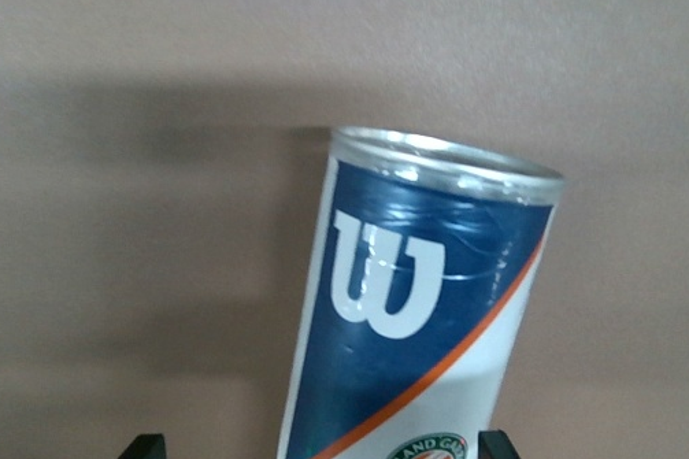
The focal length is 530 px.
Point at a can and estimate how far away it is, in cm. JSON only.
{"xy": [432, 226], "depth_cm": 14.4}
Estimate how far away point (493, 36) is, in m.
0.19
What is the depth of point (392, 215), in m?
0.15
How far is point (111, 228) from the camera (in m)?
0.21
